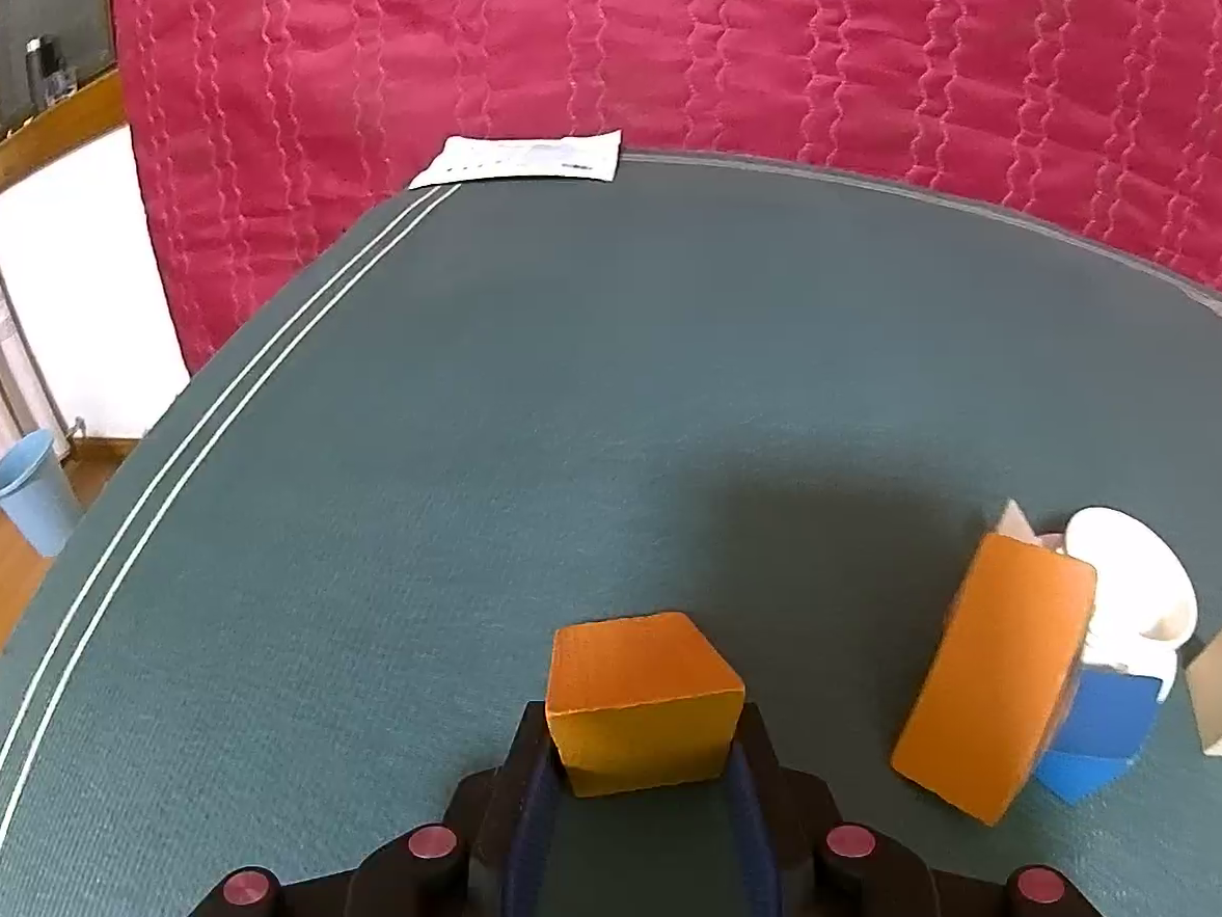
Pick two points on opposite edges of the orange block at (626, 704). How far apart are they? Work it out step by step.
Actual size ≈ 3.2 cm
Endpoints: (545, 717), (743, 687)
Apparent size = √((743 − 545)² + (717 − 687)²) = 200 px
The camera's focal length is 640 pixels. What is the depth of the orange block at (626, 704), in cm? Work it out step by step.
Distance = focal length × actual size / apparent size = 640 × 3.2 / 200 = 10.2 cm
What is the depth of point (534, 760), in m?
0.10
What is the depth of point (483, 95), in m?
0.43
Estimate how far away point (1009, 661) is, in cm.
11.7
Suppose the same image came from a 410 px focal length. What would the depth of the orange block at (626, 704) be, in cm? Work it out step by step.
Distance = focal length × actual size / apparent size = 410 × 3.2 / 200 = 6.6 cm
